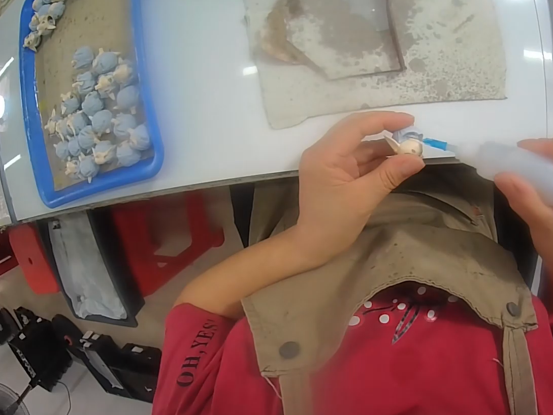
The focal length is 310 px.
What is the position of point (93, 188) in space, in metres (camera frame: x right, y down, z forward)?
(-0.224, -0.025, 0.330)

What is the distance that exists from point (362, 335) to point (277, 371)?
0.065 meters

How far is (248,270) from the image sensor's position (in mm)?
288

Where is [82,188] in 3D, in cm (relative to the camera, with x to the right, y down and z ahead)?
(-24.6, -2.6, 33.4)

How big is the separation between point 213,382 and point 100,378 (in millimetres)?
2408

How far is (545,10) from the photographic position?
0.176 m

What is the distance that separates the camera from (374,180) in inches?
8.32

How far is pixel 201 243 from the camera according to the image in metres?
1.048

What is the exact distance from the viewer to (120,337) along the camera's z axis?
5.479 ft

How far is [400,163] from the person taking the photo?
20.3cm

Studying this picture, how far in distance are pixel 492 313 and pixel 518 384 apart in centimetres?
5.9

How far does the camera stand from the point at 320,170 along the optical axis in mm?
213

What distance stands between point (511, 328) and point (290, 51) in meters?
0.293

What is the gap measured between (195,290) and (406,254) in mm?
228

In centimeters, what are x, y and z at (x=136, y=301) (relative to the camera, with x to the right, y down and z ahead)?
(-40.4, 25.4, 78.9)

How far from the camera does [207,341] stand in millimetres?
255

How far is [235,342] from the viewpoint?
0.233 meters
